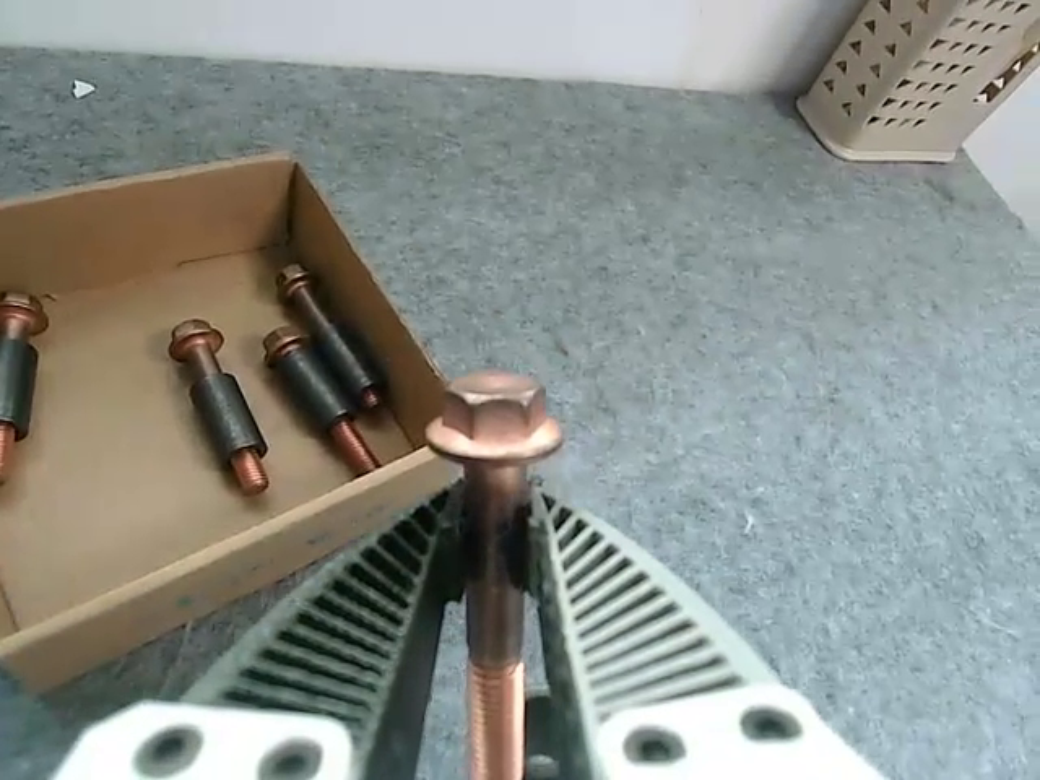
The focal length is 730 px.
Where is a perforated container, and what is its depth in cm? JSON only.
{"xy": [925, 75], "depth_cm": 48.4}
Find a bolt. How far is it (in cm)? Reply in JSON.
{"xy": [493, 426], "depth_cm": 10.8}
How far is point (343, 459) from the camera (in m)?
0.297
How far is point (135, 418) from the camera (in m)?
0.280
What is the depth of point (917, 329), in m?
0.465
